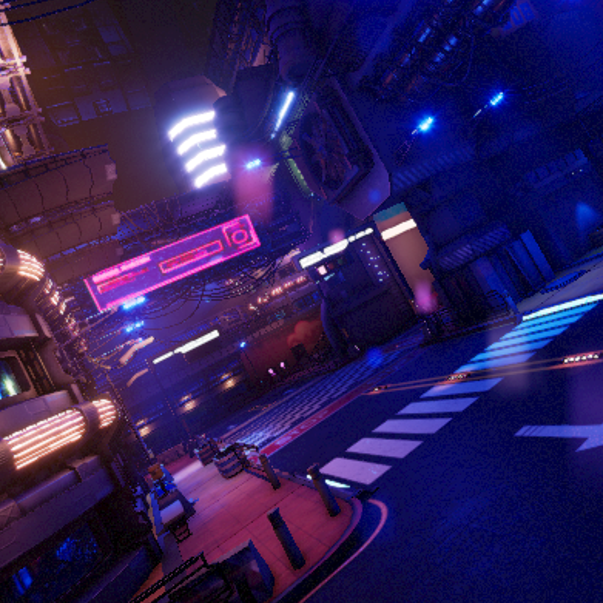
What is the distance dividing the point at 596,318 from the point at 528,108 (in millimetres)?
16890

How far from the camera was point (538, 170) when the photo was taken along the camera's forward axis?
80.2 feet

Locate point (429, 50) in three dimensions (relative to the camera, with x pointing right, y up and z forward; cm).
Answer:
(532, 1043, 1913)

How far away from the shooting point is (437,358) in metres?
21.2

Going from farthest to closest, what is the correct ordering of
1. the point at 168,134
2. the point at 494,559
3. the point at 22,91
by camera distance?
the point at 168,134, the point at 22,91, the point at 494,559

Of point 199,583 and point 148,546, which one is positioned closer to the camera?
point 199,583

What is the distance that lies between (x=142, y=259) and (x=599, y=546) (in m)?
35.4

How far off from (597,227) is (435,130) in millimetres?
10450

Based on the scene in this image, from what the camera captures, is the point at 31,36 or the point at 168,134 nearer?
the point at 168,134

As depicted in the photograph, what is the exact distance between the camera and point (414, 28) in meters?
18.6

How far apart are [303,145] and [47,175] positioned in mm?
11482

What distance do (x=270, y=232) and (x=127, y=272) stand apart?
11.6m

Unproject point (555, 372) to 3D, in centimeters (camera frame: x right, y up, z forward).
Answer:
(618, -170, 1130)

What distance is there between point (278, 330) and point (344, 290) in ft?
74.8

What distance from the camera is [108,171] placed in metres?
19.9

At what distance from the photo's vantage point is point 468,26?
1717 cm

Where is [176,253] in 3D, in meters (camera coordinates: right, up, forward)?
(-8.88, 3.71, 38.04)

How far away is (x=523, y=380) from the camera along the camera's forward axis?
12.1 m

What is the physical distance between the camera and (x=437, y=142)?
2230 cm

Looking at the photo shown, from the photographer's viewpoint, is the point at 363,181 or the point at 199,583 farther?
the point at 363,181

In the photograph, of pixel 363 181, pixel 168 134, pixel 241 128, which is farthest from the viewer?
pixel 168 134

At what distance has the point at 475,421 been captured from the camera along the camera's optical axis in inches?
447

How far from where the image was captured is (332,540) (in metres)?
9.39
